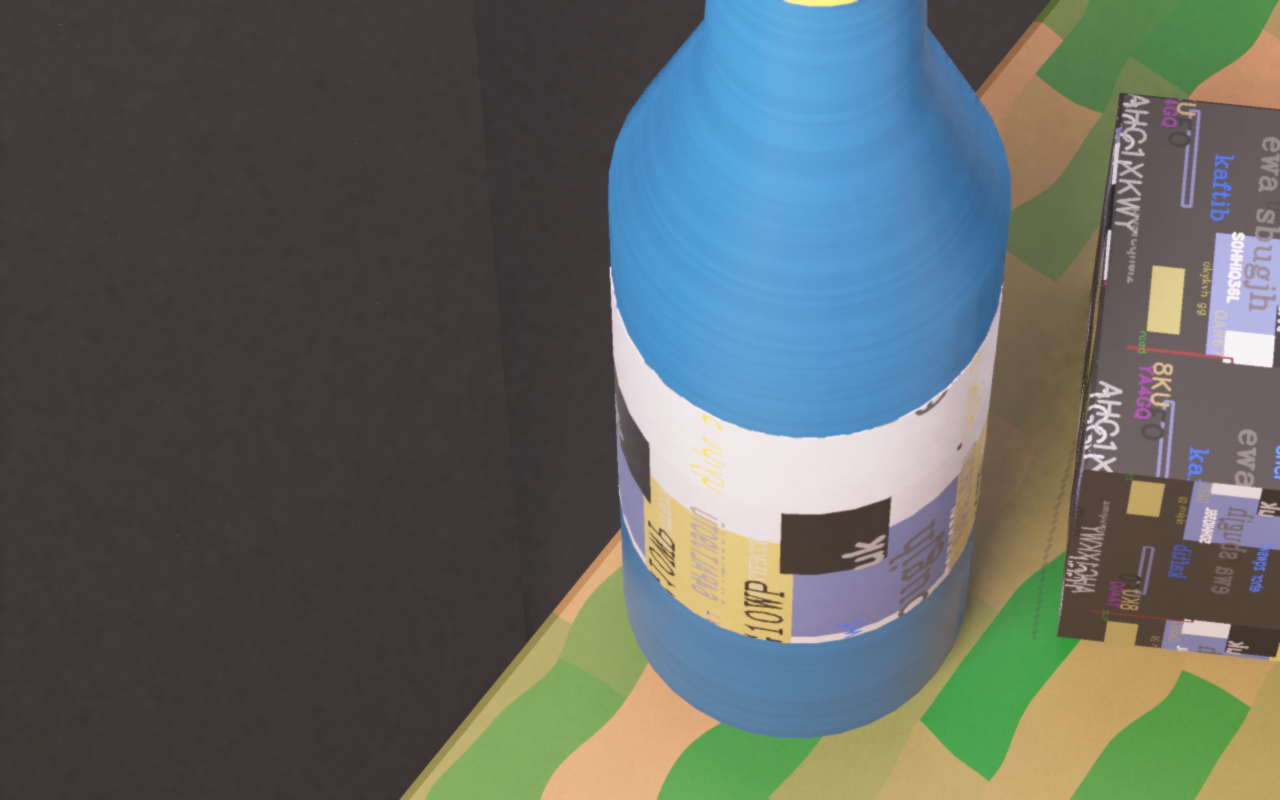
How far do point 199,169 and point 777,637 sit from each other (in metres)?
0.47

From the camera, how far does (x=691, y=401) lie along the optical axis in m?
0.73

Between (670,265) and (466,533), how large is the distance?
888mm

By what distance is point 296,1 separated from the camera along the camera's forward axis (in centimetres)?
123.0

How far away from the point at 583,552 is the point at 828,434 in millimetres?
1024

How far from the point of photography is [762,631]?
2.598 ft

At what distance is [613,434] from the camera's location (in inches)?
69.66

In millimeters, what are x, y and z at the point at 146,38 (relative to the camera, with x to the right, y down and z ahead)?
(-119, -87, 1166)

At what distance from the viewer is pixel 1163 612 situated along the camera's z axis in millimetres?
823

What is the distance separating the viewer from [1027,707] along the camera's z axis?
83.2 centimetres

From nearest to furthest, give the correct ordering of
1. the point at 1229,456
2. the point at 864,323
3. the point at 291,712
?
the point at 864,323, the point at 1229,456, the point at 291,712

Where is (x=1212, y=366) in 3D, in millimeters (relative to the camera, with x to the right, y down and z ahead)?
(93, -5, 786)

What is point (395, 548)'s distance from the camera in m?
1.54

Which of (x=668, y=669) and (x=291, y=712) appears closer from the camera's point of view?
(x=668, y=669)

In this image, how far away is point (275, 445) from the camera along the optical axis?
4.572 ft

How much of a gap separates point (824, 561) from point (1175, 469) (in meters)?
0.06

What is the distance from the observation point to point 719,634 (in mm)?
799

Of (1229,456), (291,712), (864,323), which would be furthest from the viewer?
(291,712)

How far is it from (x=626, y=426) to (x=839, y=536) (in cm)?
3.8

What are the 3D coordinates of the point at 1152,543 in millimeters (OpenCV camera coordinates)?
(85, 24, 800)

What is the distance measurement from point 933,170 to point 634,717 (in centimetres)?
17.1

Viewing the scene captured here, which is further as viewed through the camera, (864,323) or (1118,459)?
(1118,459)
